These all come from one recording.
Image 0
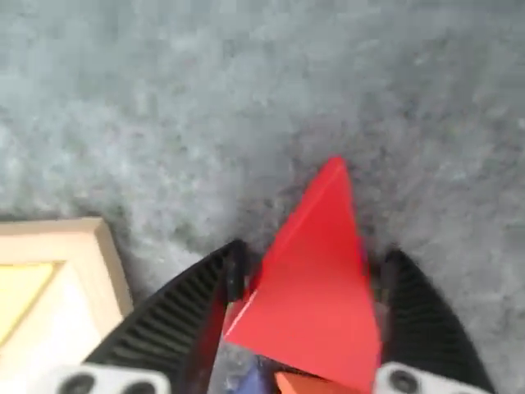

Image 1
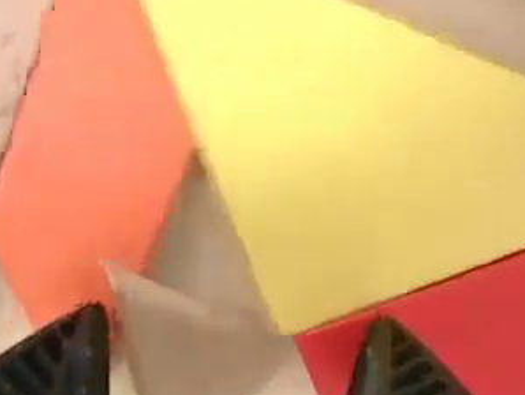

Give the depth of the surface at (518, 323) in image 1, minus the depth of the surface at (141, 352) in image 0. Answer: 5.0 centimetres.
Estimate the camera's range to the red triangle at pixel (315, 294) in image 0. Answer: About 11.4 centimetres.
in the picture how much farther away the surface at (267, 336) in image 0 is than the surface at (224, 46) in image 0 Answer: About 2.6 centimetres.
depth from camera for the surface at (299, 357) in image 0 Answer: About 12.4 centimetres.
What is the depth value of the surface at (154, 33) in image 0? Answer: About 9.3 centimetres.
